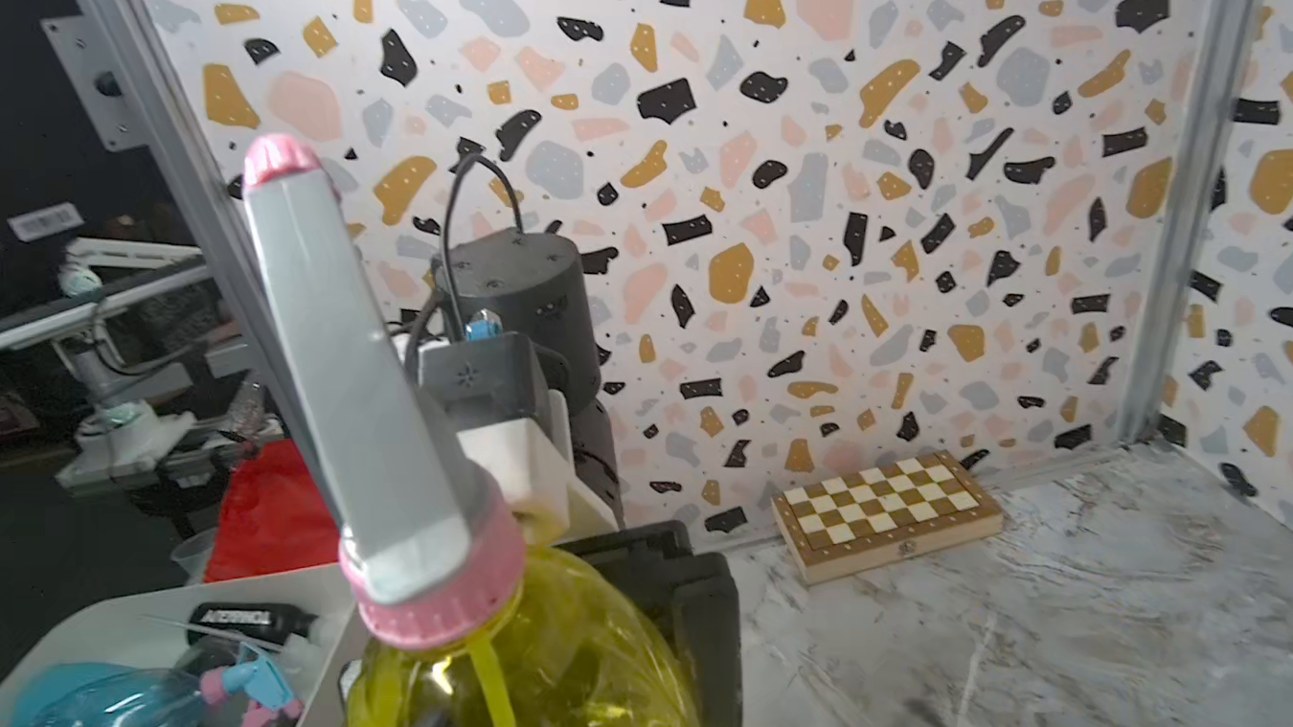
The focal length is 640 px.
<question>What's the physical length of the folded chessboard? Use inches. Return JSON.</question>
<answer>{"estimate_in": 9.7}</answer>
